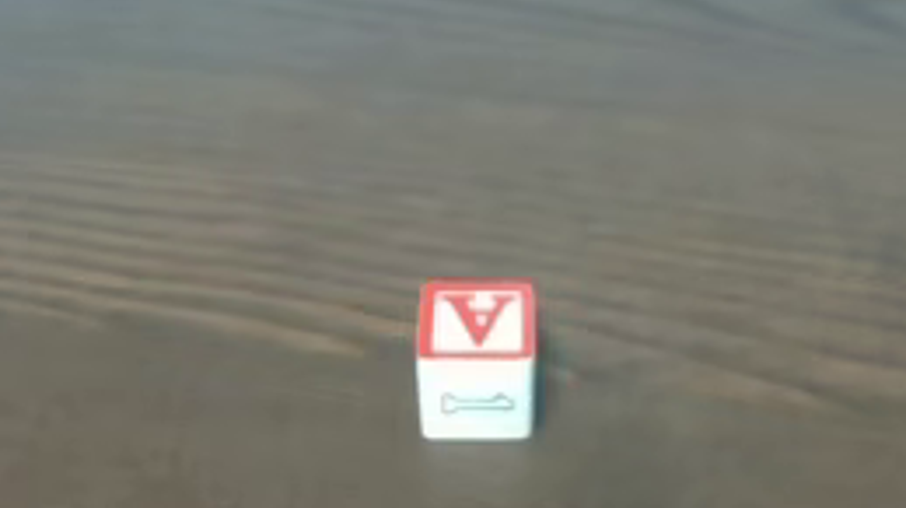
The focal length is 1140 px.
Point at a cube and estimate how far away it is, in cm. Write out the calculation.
Position in the image: (473, 345)
Opposite edges: (477, 282), (477, 439)
Size in the image = 439 - 282 = 157 px
True size: about 4.2 cm
Distance from the camera = focal length * true size / size in the image = 1140 * 4.2 / 157 = 30.5 cm
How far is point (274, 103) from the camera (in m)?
0.42
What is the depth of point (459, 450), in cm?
30.4
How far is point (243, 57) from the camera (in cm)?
44.5
